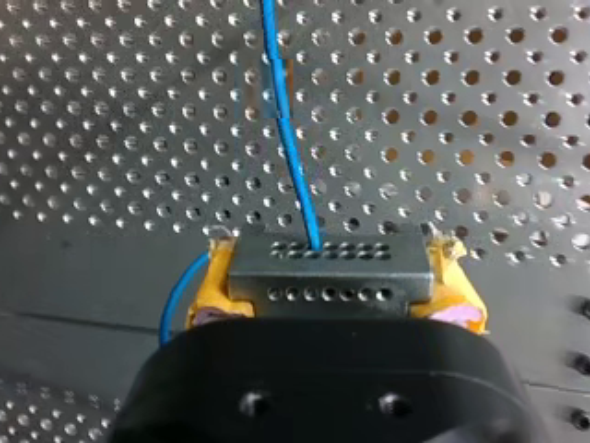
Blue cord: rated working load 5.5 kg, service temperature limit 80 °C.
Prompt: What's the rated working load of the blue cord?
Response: 5.5 kg

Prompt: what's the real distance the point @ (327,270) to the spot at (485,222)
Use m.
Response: About 0.199 meters.

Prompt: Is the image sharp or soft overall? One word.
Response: Soft

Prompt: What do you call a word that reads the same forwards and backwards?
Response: A palindrome

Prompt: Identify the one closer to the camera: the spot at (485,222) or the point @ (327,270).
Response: The point @ (327,270).

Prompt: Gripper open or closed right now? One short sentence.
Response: It looks closed around the grey metal piece with holes.

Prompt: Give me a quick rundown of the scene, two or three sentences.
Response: A black gripper body at the bottom, with yellow-orange padding on either side of a grey metal piece with holes, sits over a grey metal surface. Much of the surface is perforated with rows of round holes. A blue cord runs down from the top edge to the metal piece, and more blue cord loops out at the left.

